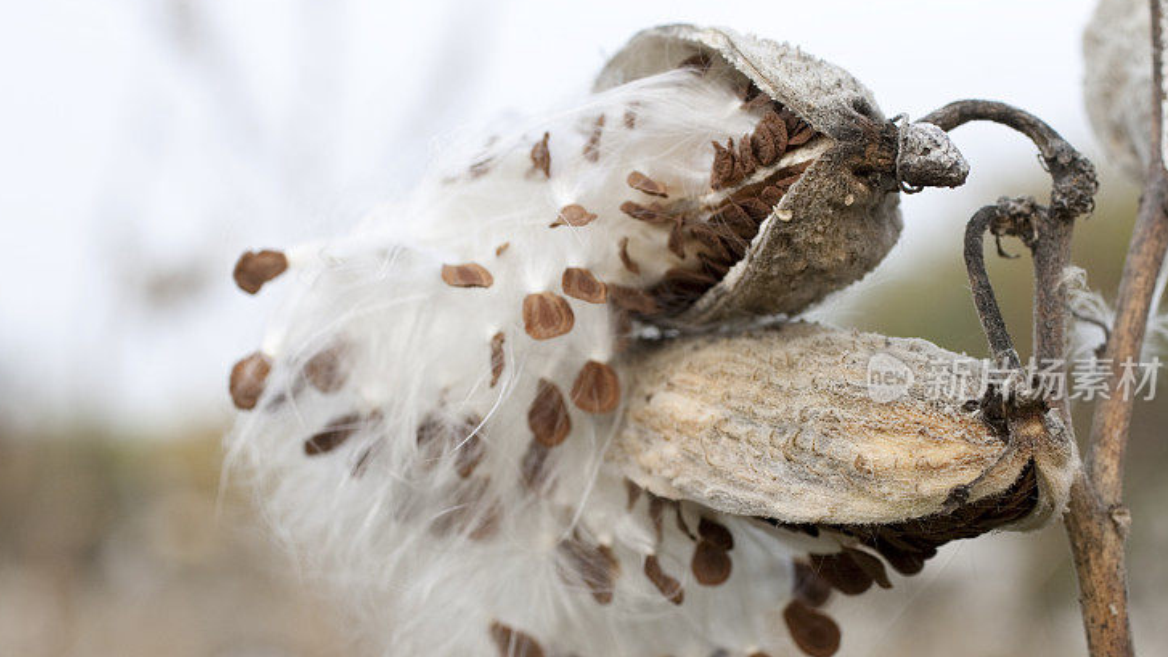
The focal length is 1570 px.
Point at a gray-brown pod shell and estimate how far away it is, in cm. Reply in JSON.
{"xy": [828, 429], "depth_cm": 21.9}
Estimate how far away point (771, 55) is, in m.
0.23
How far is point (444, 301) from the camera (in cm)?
25.7
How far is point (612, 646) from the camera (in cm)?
28.4
